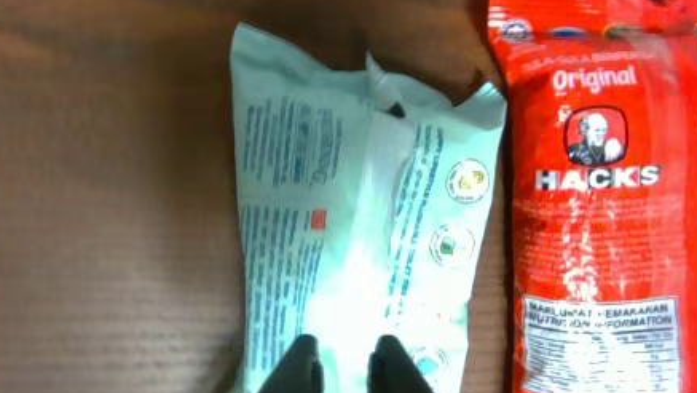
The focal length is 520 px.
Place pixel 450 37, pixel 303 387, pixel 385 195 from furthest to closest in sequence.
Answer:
1. pixel 450 37
2. pixel 385 195
3. pixel 303 387

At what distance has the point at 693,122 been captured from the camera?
14.5 cm

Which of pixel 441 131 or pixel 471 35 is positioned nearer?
pixel 441 131

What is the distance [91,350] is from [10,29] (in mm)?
95

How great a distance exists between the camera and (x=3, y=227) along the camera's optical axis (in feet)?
0.48

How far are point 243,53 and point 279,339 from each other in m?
0.08

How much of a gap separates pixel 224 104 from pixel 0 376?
0.10m

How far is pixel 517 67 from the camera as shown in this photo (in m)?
0.15

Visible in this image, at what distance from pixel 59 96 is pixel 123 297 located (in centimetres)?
6.1

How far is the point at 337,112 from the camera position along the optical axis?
5.37 inches

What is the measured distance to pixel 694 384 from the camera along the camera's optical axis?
0.504 feet

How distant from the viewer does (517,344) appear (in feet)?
0.55

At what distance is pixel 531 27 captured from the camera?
0.15 m

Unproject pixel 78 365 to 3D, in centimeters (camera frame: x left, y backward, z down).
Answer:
(8.0, -15.2, 5.0)

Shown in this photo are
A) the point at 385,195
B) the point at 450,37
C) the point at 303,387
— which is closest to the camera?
the point at 303,387

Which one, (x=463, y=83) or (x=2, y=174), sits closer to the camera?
(x=2, y=174)

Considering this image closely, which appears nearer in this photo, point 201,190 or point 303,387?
point 303,387

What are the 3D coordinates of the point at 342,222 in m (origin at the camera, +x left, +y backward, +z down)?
(0.002, -0.137, 0.007)

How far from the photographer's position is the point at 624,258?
0.488 feet

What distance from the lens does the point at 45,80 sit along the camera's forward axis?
14.5cm

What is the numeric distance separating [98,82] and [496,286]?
0.459ft

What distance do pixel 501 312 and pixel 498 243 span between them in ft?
0.08

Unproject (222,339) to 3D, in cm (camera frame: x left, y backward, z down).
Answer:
(3.9, -16.0, 4.4)
